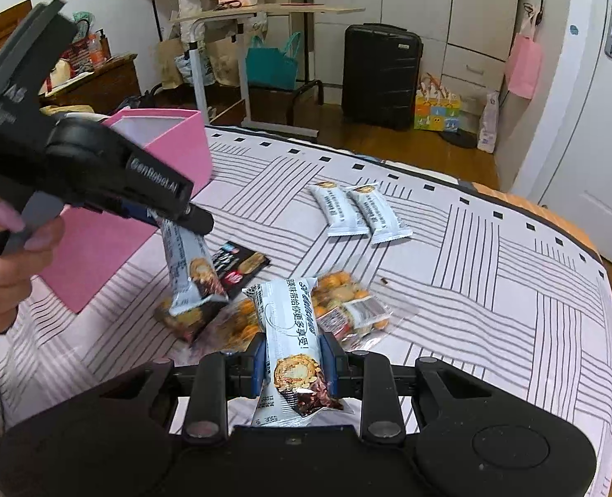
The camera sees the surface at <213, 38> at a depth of 128.1 centimetres.
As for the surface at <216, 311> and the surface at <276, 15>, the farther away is the surface at <276, 15>.
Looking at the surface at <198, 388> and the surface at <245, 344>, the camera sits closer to the surface at <198, 388>.
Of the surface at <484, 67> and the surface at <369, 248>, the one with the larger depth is the surface at <484, 67>.
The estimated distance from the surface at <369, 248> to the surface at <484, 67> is 157.4 centimetres.
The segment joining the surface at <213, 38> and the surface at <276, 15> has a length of 42.1 centimetres.
